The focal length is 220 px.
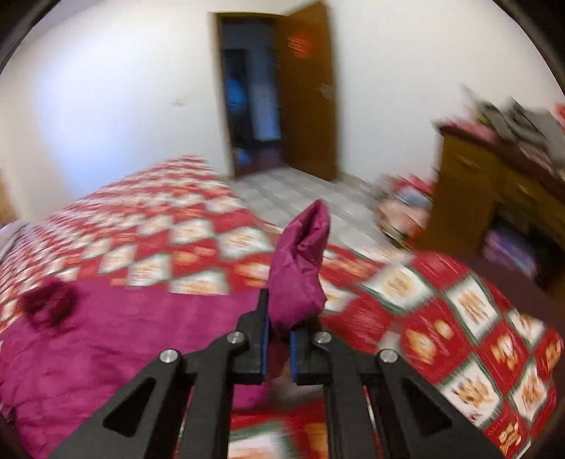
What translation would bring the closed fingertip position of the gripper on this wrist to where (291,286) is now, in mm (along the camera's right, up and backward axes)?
(5, 19, 43)

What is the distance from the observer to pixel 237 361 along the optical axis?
71 mm

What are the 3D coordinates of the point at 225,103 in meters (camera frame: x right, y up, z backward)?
(-0.532, 1.424, -1.866)

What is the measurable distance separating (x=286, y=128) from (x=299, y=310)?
2721mm

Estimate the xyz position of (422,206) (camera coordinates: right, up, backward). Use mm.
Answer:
(868, 207, -1072)

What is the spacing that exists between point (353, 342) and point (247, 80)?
13.334ft

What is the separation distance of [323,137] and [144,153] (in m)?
1.776

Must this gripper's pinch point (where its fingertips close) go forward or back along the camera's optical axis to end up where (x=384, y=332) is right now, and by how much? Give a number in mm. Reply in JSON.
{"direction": "forward", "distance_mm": 77}

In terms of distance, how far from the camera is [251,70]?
291.2 cm

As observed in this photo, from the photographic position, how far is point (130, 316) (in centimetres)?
23.8

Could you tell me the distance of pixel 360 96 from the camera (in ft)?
4.608

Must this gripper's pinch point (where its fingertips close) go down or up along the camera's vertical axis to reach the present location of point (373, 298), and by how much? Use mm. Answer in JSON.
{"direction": "down", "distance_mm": 35}

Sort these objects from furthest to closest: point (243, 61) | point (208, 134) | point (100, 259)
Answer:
point (243, 61) > point (208, 134) > point (100, 259)

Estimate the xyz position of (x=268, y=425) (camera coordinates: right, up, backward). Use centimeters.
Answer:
(-0.8, -17.2, -14.8)

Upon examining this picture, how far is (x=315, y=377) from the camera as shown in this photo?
2.62 inches

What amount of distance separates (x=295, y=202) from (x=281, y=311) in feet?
6.000

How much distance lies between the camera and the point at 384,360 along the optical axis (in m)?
0.063

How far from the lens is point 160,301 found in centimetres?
26.5

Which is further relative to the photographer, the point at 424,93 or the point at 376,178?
the point at 376,178

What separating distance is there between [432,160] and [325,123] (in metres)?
1.120

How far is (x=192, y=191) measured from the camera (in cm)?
64.8

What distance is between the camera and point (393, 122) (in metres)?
1.248

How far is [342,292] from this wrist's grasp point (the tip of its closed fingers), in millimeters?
176

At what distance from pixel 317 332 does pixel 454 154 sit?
890 mm

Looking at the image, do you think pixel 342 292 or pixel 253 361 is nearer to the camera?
pixel 253 361

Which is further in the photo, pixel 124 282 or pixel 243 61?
pixel 243 61

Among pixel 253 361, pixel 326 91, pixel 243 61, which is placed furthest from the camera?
pixel 243 61
